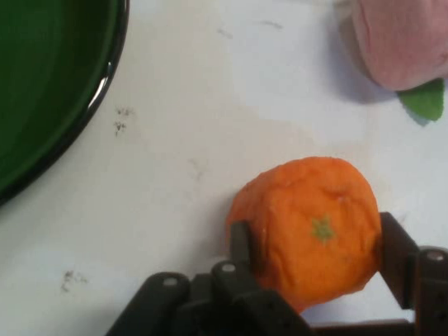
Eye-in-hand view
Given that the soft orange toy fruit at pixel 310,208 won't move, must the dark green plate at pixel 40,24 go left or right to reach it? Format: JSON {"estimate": "right"}
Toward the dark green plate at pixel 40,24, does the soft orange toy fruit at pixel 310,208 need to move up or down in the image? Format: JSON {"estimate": "up"}
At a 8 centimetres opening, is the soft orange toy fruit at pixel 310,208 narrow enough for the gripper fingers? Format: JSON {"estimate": true}
